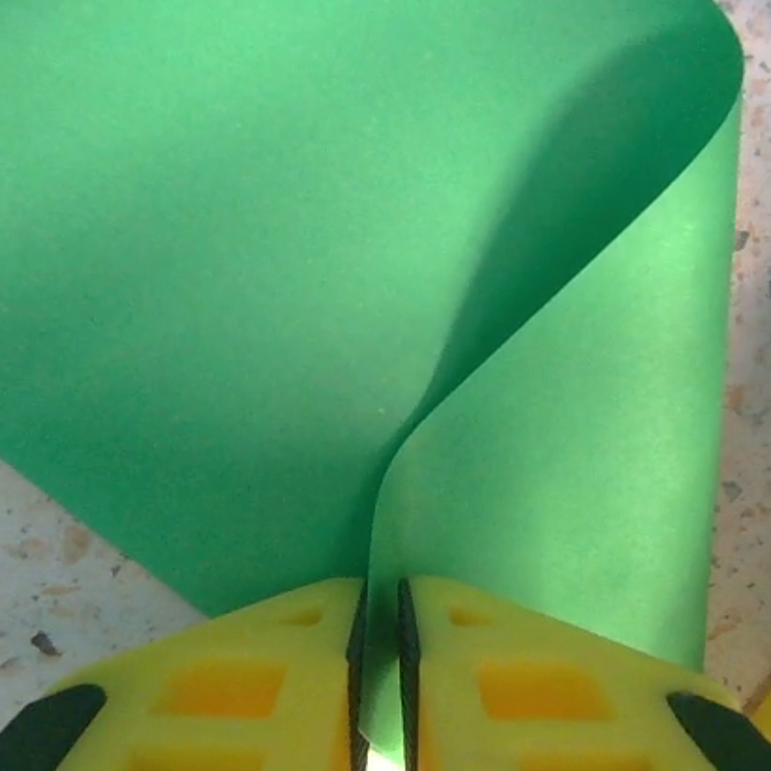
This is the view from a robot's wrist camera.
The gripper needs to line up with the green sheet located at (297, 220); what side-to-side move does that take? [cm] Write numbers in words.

Left one centimetre

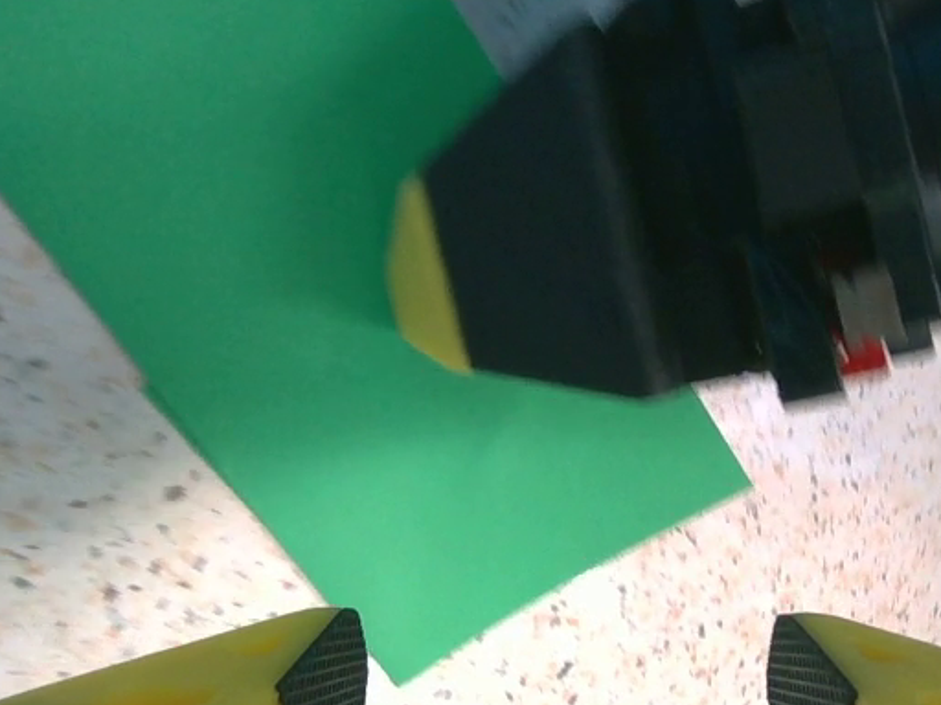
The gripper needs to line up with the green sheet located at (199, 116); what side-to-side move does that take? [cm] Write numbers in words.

Left eight centimetres

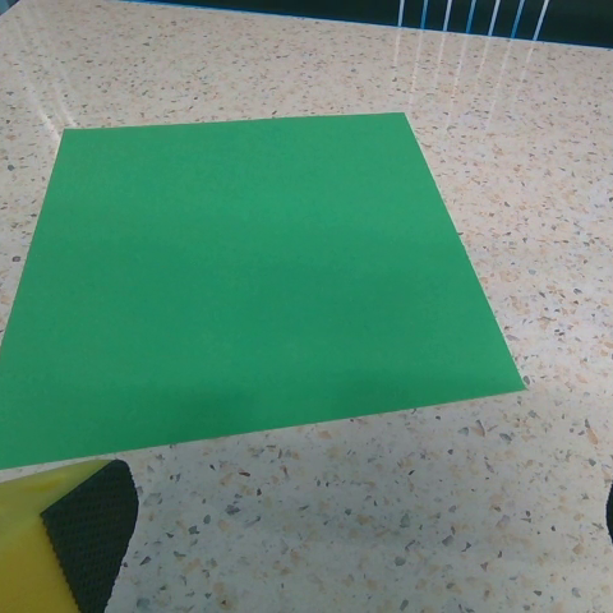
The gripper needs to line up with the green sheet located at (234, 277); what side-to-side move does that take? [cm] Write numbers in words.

Left six centimetres

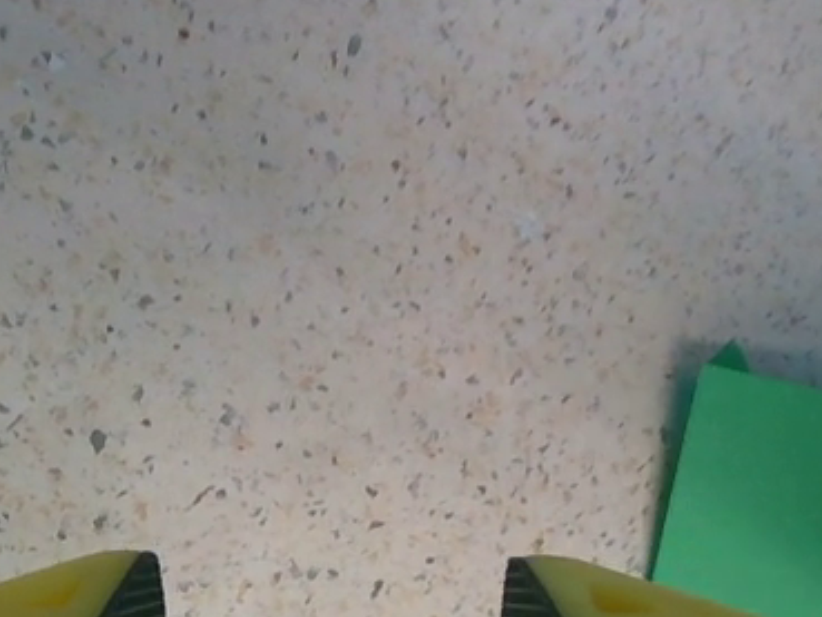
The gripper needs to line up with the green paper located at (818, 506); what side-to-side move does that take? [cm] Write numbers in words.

Right thirteen centimetres

